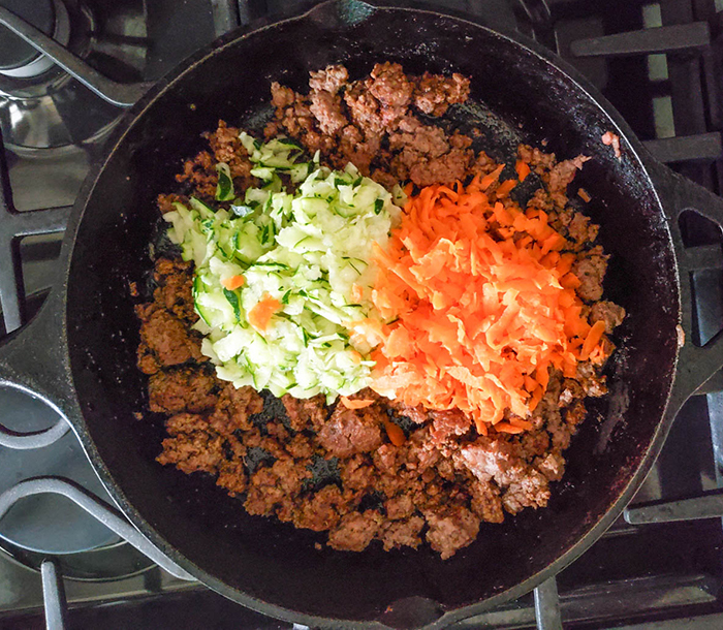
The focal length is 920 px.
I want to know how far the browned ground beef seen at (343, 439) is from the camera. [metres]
I'd say 0.490 m.

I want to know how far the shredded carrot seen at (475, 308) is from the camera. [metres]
I'd say 0.446 m.

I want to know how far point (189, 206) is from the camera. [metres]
I'd say 0.493 m.

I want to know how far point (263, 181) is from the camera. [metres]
I'd say 0.488 m.

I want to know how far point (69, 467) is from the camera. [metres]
I'd say 0.502 m.

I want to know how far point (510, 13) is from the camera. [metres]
I'd say 0.498 m.

